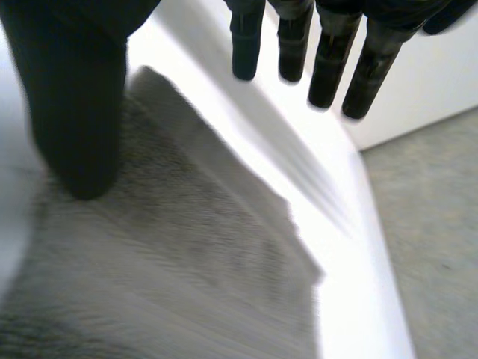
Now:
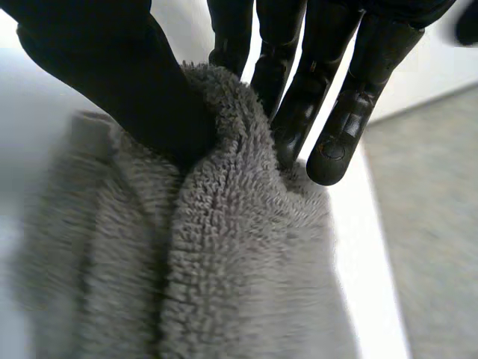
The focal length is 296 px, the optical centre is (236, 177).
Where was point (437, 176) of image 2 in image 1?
[445, 201]
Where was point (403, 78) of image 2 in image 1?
[404, 99]
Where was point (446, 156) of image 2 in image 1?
[453, 180]
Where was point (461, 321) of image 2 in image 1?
out of view
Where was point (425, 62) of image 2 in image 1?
[426, 83]
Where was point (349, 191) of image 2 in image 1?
[351, 217]
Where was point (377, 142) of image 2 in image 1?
[380, 165]
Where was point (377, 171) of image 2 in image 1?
[381, 196]
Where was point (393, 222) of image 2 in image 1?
[401, 250]
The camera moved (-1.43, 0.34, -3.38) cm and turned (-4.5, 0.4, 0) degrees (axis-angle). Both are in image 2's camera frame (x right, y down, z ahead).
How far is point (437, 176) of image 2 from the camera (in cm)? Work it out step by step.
In image 1: (445, 201)
Lens distortion: small
Without the rotation = (445, 201) rotated by (4.5, -0.4, 0) degrees = (441, 178)
Shift in x = 441 − 437 = 4 px, too small to triangulate
Depth by eye ≈ 67.9 cm
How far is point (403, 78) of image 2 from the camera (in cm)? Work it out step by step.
In image 1: (404, 99)
Lens distortion: small
Without the rotation = (404, 99) rotated by (4.5, -0.4, 0) degrees = (405, 74)
Shift in y = 74 − 78 = -4 px, too small to triangulate
Depth by eye ≈ 74.2 cm
